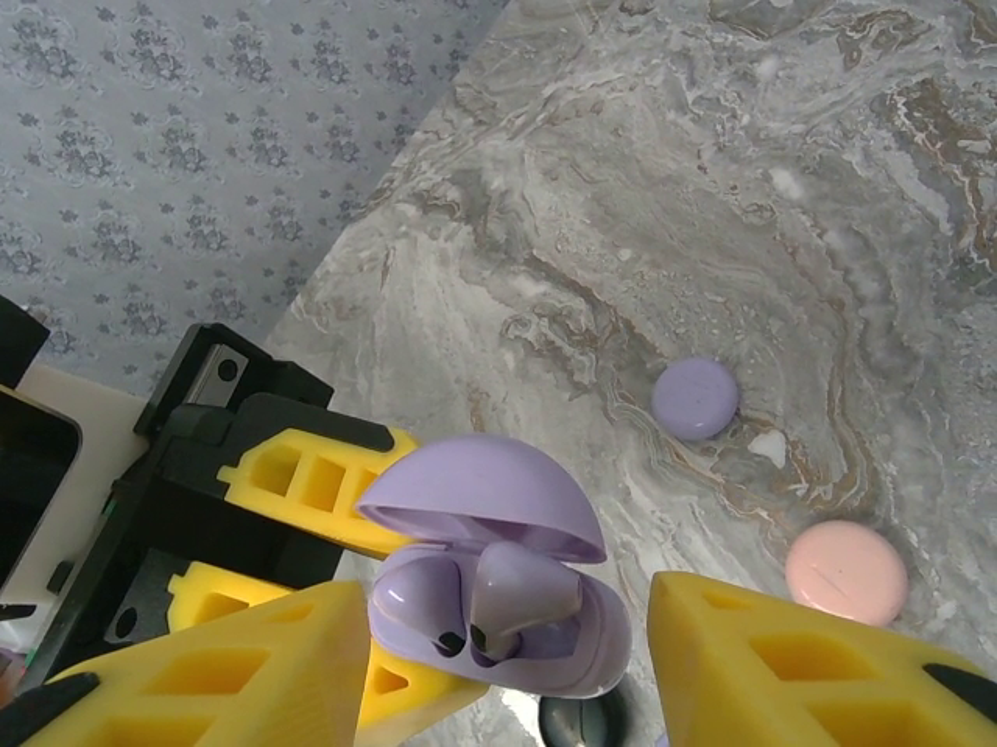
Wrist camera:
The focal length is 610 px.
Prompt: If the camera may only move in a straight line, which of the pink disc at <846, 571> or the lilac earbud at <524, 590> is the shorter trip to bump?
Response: the lilac earbud

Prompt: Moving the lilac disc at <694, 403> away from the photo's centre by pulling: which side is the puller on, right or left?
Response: right

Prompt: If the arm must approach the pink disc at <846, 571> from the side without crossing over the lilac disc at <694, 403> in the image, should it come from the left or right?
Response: right

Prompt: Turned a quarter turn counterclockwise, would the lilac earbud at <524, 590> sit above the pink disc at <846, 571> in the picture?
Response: no

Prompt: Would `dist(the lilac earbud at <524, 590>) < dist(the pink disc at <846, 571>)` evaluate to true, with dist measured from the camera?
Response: yes

